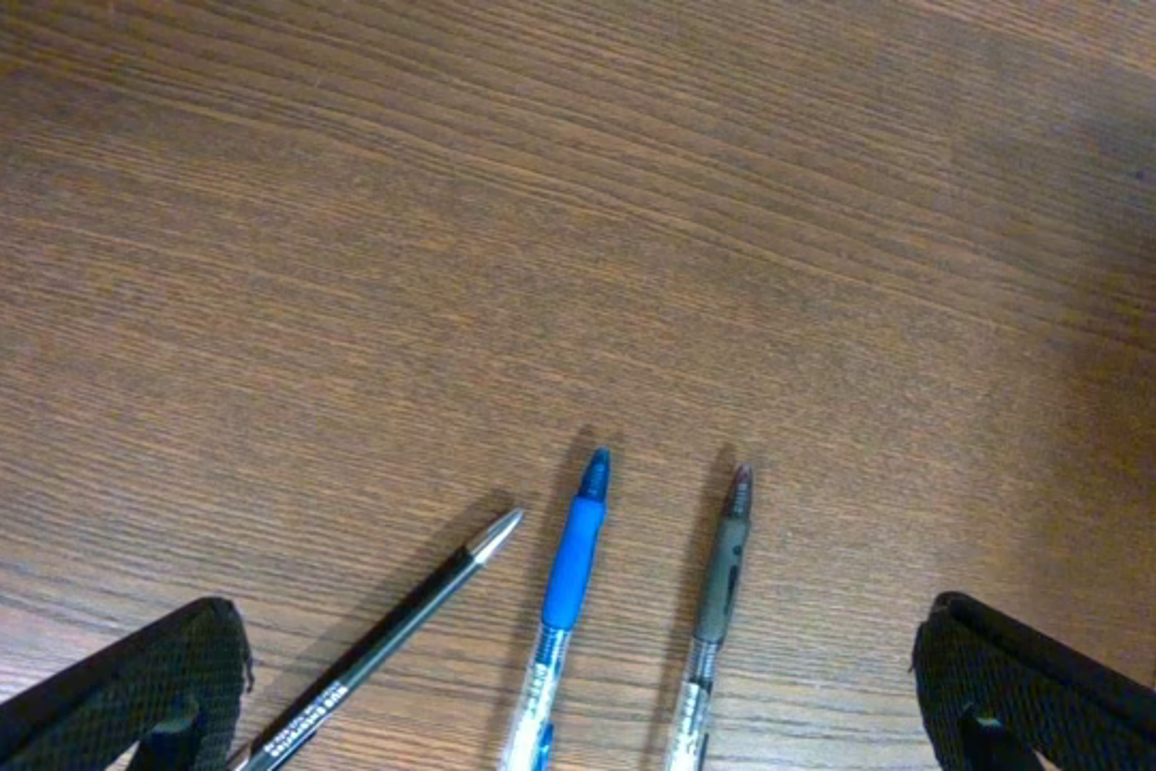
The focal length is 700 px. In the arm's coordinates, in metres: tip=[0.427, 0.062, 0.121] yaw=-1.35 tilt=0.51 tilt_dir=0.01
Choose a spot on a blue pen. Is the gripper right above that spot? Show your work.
Blue pen: pixel (531, 727)
Going straight down, the gripper lands at: (542, 507)
Error right in the image: about -0.003 m
Error up in the image: about -0.068 m
Image right, in the arm's axes = (cos(yaw), sin(yaw)) = (cos(-1.35), sin(-1.35)) = (0.219, -0.976)
Image up, in the arm's axes = (-sin(yaw), cos(yaw)) = (0.976, 0.219)
Move = error right * image right + error up * image up = -0.003 * (0.219, -0.976) + (-0.068) * (0.976, 0.219) = (-0.067, -0.012) m
Target = tip + move = (0.427, 0.062) + (-0.067, -0.012) = (0.360, 0.050) m
Length of the move = sqrt((-0.067)^2 + (-0.012)^2) = 0.068 m
Lined up (within 0.02 m)? 0.068 >= 0.02, so no
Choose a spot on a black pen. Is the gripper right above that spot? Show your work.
Black pen: pixel (469, 555)
Going straight down, the gripper lands at: (542, 507)
Error right in the image: about -0.023 m
Error up in the image: about -0.014 m
Image right, in the arm's axes = (cos(yaw), sin(yaw)) = (cos(-1.35), sin(-1.35)) = (0.219, -0.976)
Image up, in the arm's axes = (-sin(yaw), cos(yaw)) = (0.976, 0.219)
Move = error right * image right + error up * image up = -0.023 * (0.219, -0.976) + (-0.014) * (0.976, 0.219) = (-0.019, 0.019) m
Target = tip + move = (0.427, 0.062) + (-0.019, 0.019) = (0.408, 0.081) m
Length of the move = sqrt((-0.019)^2 + 0.019^2) = 0.027 m
Lined up (within 0.02 m)? 0.027 >= 0.02, so no
